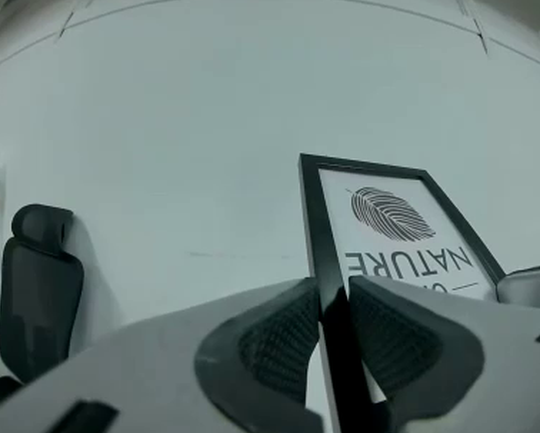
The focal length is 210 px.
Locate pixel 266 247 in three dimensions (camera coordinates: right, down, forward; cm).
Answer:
(-1.2, 9.6, 67.8)

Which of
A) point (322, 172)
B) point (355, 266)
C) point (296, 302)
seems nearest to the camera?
point (296, 302)

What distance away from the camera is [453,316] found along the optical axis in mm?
56

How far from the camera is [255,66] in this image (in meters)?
0.690

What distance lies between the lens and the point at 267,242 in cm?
67.8

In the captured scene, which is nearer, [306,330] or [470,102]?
[306,330]

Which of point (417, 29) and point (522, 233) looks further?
point (417, 29)

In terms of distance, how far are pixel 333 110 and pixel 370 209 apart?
0.627 m

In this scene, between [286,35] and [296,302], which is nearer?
[296,302]

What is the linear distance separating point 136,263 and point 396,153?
3.179 ft

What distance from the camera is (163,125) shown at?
0.733 m

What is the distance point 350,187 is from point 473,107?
963 mm

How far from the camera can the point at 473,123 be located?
56.7 centimetres

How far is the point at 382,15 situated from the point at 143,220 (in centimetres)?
130.3

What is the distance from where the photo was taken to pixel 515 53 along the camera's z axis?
1.618 feet

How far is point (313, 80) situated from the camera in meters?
0.660

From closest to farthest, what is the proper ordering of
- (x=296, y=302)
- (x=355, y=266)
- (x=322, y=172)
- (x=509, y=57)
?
1. (x=296, y=302)
2. (x=355, y=266)
3. (x=322, y=172)
4. (x=509, y=57)

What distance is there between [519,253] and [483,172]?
405 millimetres

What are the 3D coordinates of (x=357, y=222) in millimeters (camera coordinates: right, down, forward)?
(61, 6, 145)

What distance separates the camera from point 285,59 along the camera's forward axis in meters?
0.675

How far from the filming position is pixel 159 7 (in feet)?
2.522

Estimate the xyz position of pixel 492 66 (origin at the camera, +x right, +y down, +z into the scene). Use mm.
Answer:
(1081, -721, 533)

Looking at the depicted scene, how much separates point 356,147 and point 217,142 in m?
0.464
